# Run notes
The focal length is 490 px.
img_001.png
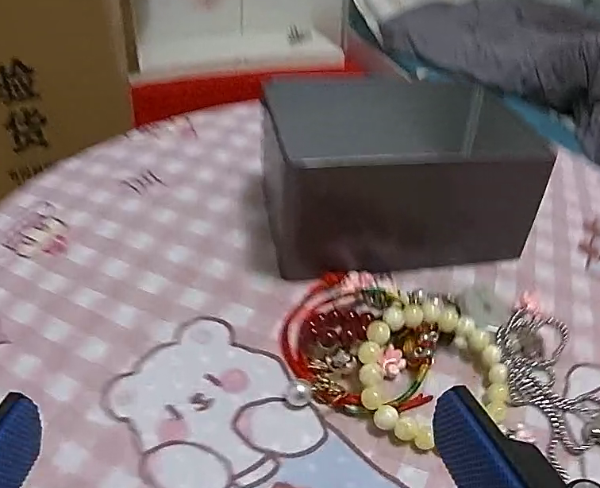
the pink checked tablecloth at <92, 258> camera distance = 9.7 inches
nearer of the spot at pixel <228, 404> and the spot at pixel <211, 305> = The spot at pixel <228, 404>
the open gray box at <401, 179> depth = 8.4 inches
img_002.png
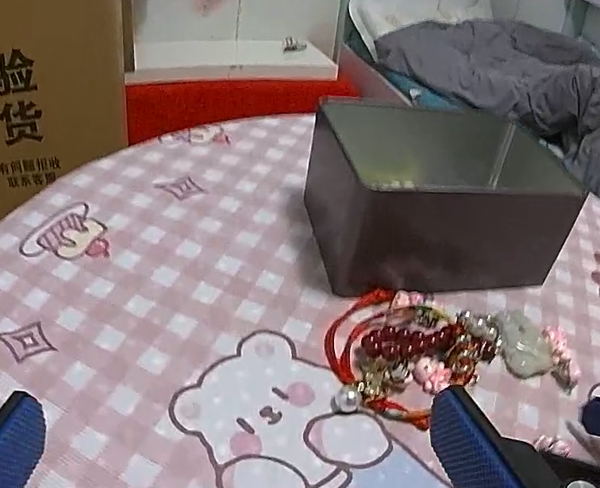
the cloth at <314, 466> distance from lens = 6.9 inches
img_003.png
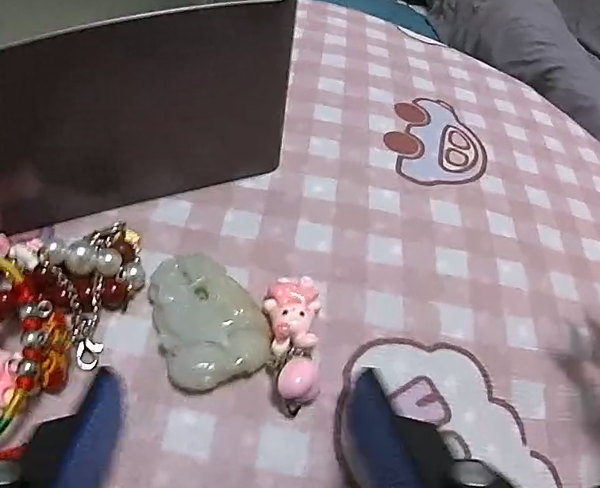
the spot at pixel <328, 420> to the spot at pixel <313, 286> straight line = 1.7 inches
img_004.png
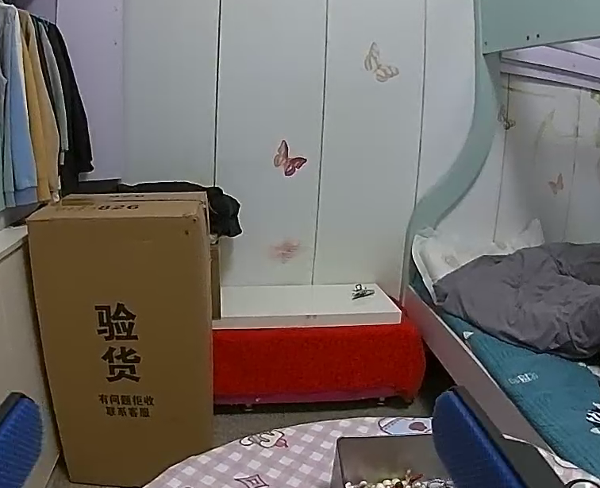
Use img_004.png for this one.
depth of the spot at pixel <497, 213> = 77.5 inches
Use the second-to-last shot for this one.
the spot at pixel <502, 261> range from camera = 6.6 inches
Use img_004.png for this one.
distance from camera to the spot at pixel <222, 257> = 73.2 inches
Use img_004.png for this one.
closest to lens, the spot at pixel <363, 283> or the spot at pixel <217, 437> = The spot at pixel <217, 437>
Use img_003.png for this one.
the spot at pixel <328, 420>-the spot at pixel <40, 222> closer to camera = The spot at pixel <328, 420>
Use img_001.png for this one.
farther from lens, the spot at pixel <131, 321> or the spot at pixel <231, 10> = The spot at pixel <231, 10>
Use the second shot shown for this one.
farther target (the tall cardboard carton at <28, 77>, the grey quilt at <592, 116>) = The grey quilt
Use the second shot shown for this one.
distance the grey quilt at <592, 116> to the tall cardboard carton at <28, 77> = 50.7 inches
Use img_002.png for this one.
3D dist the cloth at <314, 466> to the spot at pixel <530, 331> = 5.5 inches
